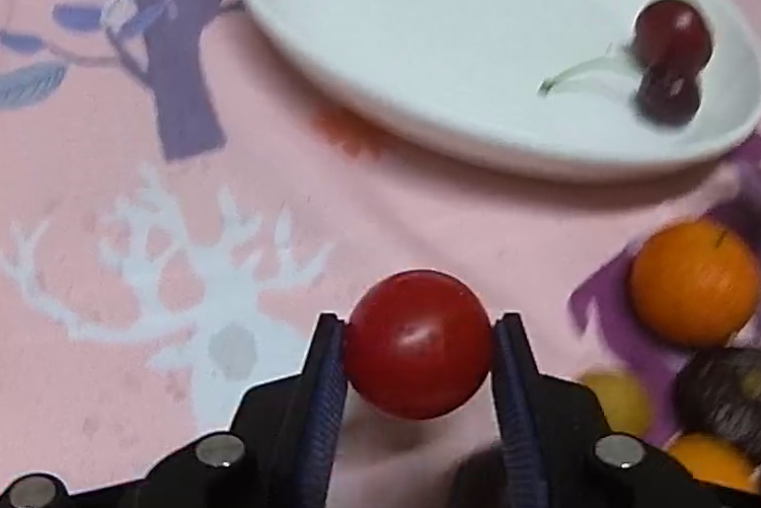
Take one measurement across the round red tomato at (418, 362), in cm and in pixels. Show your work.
Physical size ~ 2.9 cm
Edges: (418, 270), (418, 421)
Apparent size = 421 - 270 = 151 px
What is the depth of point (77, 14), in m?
0.255
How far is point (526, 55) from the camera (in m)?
0.279
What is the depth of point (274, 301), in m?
0.178
